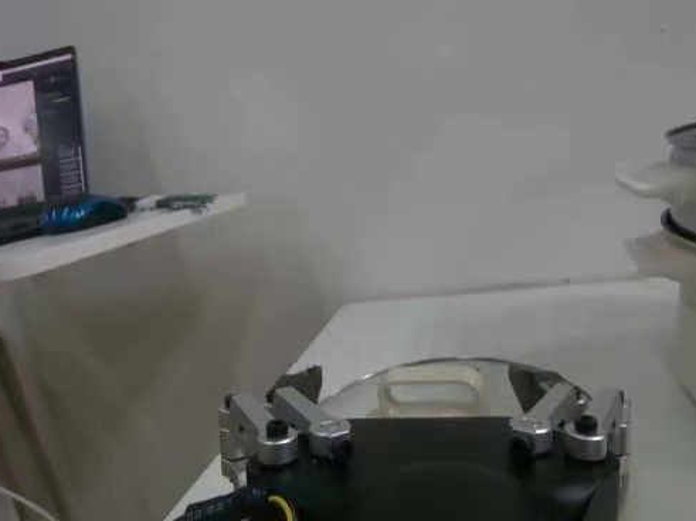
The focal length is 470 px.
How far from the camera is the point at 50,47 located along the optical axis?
2.702 feet

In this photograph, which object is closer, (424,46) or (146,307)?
(424,46)

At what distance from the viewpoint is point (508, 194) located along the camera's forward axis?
0.658 meters

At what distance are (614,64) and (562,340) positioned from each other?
36.6 cm

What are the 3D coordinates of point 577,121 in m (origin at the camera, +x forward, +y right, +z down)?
(0.603, 0.311, -0.189)

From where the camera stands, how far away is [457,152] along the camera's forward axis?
2.180ft

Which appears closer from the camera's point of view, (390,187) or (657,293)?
(657,293)

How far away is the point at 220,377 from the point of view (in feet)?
2.978

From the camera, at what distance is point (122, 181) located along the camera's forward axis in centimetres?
85.4

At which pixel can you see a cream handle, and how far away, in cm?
(431,390), 38.4 cm

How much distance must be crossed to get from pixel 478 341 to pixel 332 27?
0.482 m

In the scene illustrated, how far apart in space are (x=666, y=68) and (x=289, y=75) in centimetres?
51.6

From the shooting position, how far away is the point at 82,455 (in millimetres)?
1088

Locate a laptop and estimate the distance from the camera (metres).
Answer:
[6, 143], 0.773 metres

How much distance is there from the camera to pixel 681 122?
56.4 cm

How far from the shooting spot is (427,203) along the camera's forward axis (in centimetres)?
69.8

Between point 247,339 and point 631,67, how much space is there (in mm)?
736

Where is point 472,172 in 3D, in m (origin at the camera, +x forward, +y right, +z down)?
(0.665, 0.182, -0.129)

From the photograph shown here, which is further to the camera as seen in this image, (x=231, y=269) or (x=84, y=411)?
(x=84, y=411)
